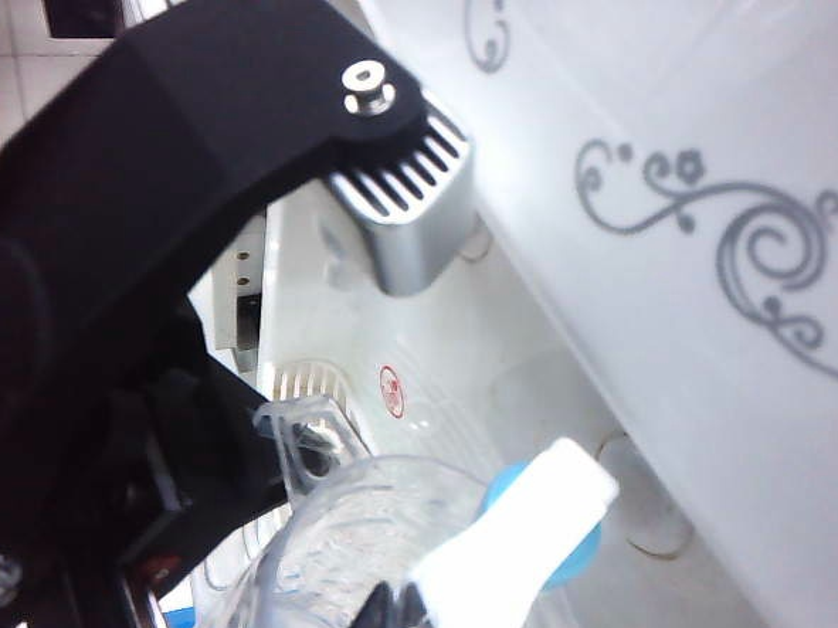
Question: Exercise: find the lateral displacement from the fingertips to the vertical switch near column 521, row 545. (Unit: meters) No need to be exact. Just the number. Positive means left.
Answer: -0.02

